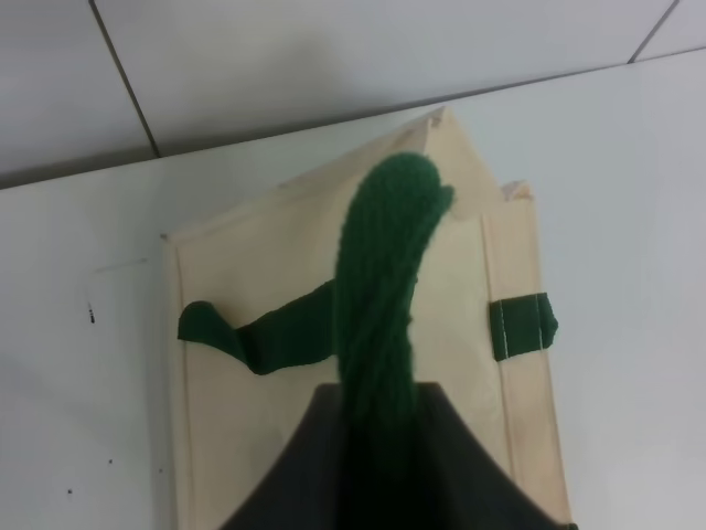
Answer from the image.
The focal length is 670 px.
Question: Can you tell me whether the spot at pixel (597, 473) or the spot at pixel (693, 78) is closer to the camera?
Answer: The spot at pixel (597, 473).

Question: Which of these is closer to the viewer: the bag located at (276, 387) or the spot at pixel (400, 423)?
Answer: The spot at pixel (400, 423).

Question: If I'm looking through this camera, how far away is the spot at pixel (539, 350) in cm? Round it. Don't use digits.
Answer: Fifty centimetres.

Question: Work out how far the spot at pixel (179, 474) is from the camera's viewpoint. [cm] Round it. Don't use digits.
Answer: Forty-seven centimetres.

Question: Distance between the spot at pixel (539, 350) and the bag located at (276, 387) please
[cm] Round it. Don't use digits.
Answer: Twenty centimetres.

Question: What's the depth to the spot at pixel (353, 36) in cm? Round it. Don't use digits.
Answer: Forty-eight centimetres.

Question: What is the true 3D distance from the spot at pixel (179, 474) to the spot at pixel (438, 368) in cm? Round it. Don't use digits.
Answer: Twenty centimetres.

